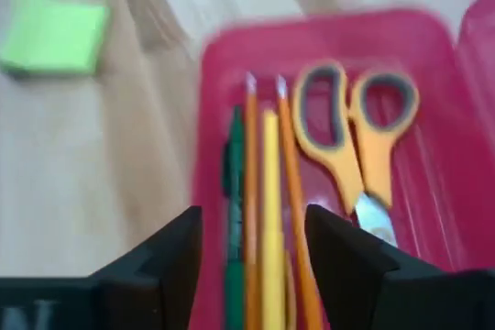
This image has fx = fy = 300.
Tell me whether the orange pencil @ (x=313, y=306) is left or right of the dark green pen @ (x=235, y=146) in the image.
Right
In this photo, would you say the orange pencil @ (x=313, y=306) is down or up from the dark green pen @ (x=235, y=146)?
Down
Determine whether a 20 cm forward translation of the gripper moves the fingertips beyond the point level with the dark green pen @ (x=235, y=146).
Yes
